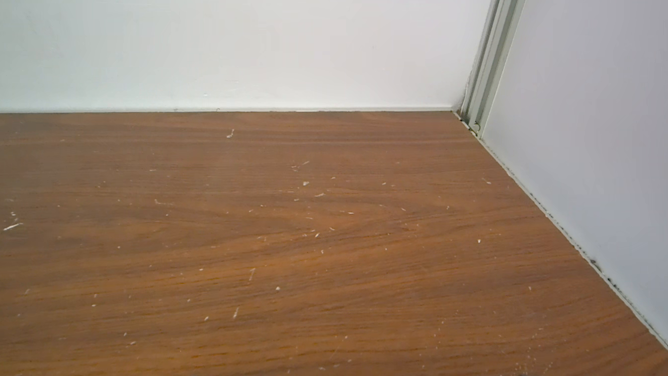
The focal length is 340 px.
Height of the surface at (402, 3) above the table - 12.8 cm
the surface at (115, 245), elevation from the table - 0.0 cm
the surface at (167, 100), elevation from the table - 1.8 cm
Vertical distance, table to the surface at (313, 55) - 7.0 cm
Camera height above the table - 18.4 cm
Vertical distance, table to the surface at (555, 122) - 4.9 cm
